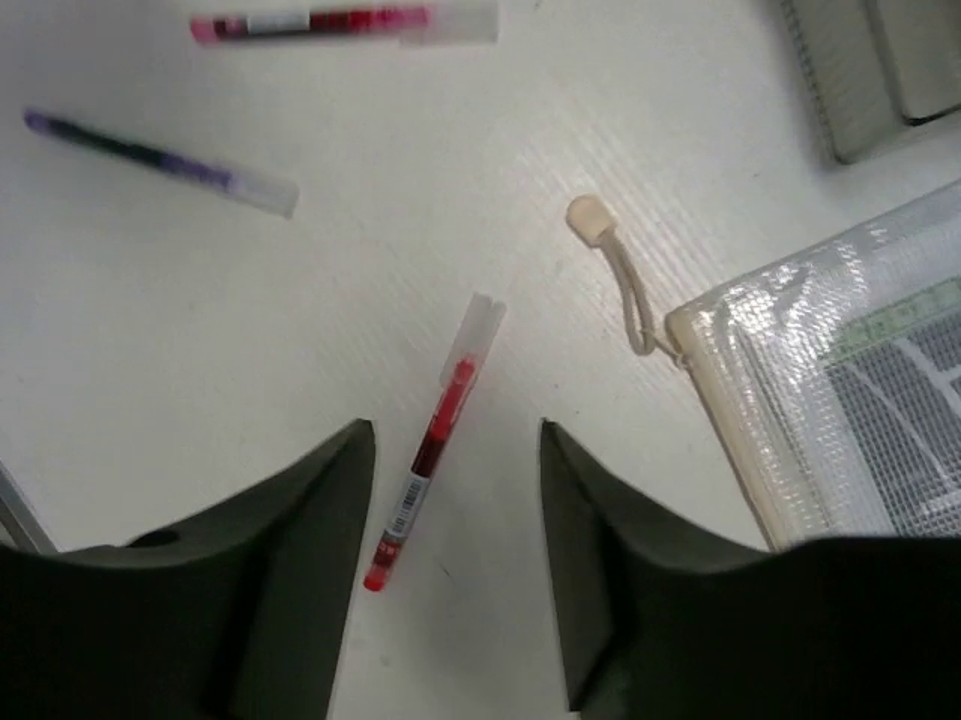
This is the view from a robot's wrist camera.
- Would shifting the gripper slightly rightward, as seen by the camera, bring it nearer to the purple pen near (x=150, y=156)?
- no
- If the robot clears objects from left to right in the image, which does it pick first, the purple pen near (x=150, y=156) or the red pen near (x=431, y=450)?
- the purple pen
